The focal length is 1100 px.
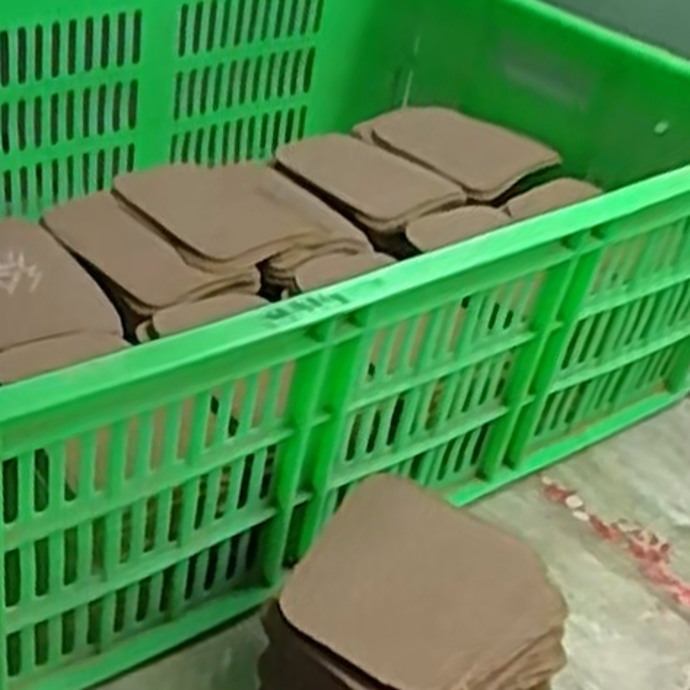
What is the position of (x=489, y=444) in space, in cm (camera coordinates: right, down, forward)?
(8.3, 6.0, 67.7)

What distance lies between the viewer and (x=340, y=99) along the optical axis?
40.33 inches

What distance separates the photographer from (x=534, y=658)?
0.49 meters

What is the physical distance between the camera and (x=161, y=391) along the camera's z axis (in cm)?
42.7

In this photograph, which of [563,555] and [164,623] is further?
[563,555]

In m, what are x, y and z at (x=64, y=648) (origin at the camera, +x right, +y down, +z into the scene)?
(-0.133, 0.145, 0.503)

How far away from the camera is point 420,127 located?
0.91m

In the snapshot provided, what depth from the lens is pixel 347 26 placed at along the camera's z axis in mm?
983

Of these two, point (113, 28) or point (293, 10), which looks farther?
point (293, 10)

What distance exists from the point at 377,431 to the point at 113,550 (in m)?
0.16

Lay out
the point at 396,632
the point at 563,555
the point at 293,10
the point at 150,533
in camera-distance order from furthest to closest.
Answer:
the point at 293,10
the point at 563,555
the point at 150,533
the point at 396,632

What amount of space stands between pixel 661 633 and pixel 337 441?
21.9 centimetres

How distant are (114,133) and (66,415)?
0.54 meters

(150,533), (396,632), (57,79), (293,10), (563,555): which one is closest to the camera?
(396,632)

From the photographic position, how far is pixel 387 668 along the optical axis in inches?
17.21

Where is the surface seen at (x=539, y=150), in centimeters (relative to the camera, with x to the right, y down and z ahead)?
(14.0, -14.3, 86.2)

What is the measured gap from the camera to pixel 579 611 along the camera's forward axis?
628 millimetres

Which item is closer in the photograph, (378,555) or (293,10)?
(378,555)

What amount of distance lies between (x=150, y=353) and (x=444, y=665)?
170 millimetres

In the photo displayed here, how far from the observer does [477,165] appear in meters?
0.86

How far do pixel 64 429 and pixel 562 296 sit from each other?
1.038 ft

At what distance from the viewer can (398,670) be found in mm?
437

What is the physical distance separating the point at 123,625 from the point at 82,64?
19.12 inches
